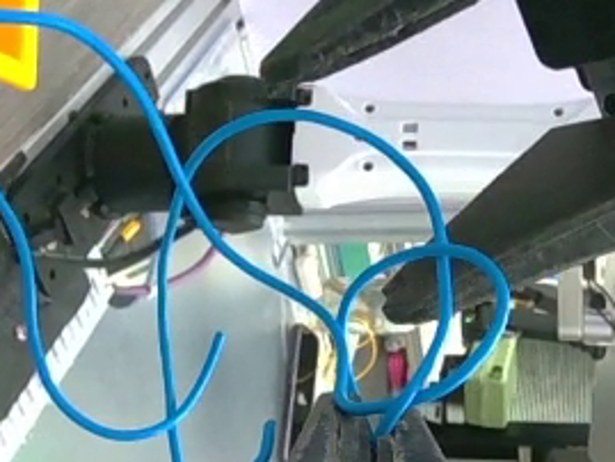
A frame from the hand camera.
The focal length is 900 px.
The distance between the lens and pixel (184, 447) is 0.714 m.
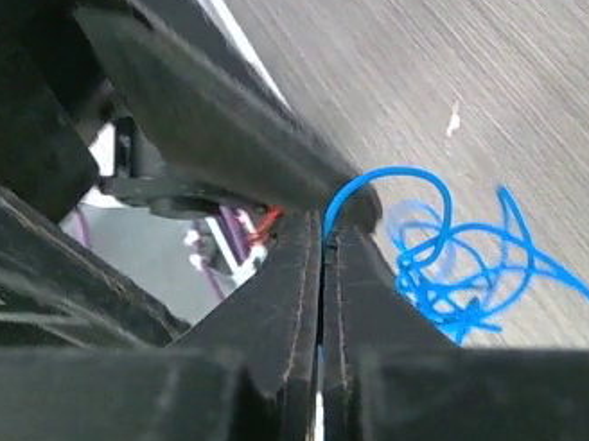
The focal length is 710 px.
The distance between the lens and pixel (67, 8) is 0.164 m.
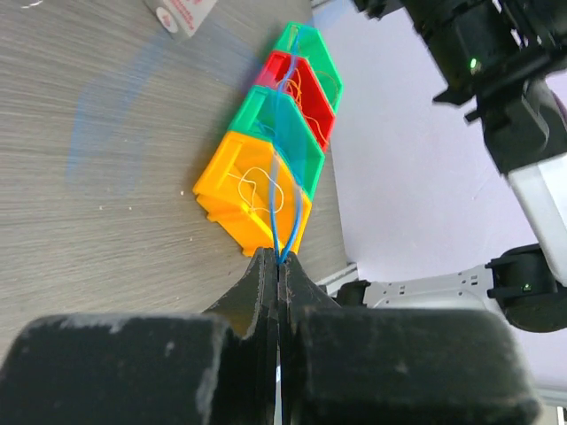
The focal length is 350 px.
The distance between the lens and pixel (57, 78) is 0.338 m.
